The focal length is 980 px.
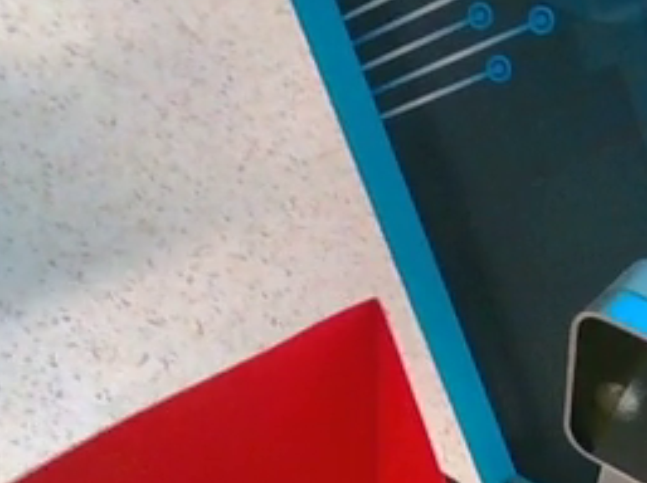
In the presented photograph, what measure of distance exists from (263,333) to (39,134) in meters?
0.155

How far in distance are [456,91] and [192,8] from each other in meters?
0.209

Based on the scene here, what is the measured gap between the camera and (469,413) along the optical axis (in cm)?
70.5

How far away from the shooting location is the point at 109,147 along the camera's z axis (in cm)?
48.6

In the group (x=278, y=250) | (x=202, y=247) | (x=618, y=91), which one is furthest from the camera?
(x=618, y=91)

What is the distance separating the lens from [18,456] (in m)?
0.393

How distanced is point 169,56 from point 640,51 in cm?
29.7

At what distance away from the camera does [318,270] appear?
1.944ft

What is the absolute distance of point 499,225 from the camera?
703 mm

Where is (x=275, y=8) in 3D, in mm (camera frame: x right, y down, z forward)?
(-28, -143, 639)

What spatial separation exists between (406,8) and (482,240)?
170 millimetres

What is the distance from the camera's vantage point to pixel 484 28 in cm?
67.7

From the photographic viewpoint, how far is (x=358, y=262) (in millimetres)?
631

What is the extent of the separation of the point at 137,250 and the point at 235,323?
6.9 cm

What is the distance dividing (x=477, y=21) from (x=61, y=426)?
1.338ft

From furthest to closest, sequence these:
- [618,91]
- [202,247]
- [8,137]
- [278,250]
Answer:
[618,91] → [278,250] → [202,247] → [8,137]

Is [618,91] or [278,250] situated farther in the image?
[618,91]

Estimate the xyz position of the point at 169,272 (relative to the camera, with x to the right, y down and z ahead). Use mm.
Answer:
(-74, 16, 492)

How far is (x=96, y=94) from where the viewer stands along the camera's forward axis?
490mm

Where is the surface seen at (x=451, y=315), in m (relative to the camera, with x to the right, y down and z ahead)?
(0.096, 0.056, 0.727)

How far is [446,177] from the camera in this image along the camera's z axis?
71.5 centimetres

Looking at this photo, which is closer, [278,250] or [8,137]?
[8,137]

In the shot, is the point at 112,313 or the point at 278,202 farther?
the point at 278,202
